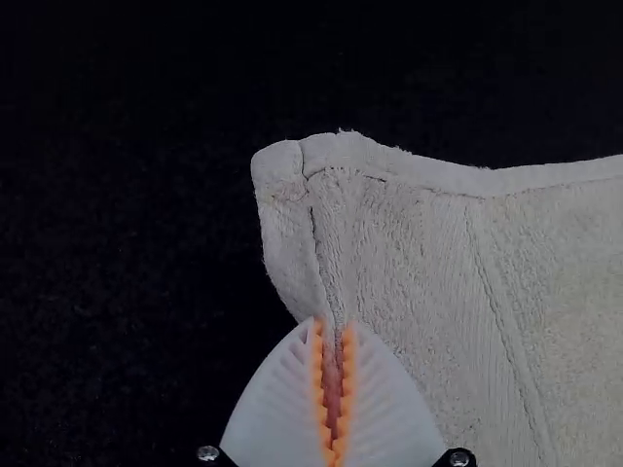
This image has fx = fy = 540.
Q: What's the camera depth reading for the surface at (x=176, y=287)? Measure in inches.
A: 5.7 inches
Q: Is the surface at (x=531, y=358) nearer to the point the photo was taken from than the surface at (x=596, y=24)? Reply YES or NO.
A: YES
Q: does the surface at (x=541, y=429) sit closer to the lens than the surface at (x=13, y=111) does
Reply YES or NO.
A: YES
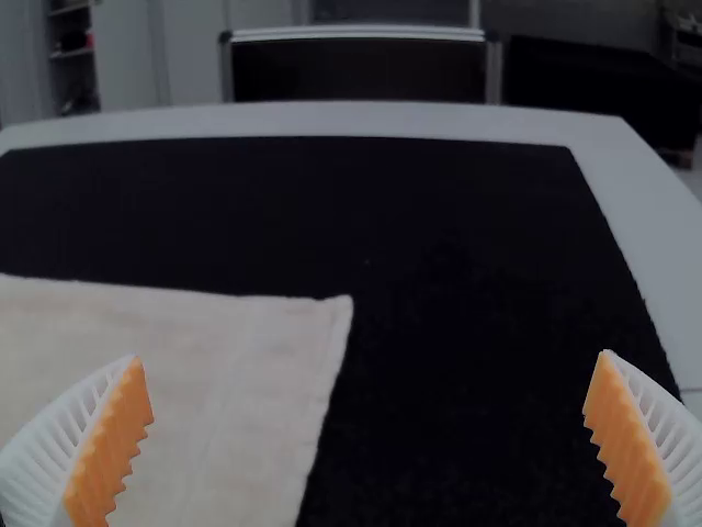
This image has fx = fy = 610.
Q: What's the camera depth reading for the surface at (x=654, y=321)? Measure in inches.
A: 18.1 inches
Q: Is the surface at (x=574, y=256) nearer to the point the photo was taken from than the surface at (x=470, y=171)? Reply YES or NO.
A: YES
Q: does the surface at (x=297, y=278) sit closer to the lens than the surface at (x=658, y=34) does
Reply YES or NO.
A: YES
